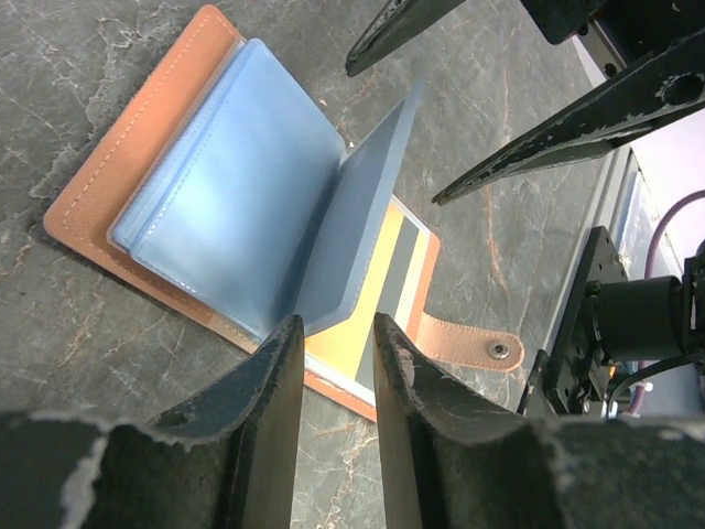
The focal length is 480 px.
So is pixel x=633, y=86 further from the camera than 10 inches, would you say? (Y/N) N
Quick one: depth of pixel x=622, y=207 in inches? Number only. 20.5
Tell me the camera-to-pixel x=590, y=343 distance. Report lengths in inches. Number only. 14.4
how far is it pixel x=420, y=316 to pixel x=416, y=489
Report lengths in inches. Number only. 7.1
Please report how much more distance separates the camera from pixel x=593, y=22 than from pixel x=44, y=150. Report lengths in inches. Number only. 1.6
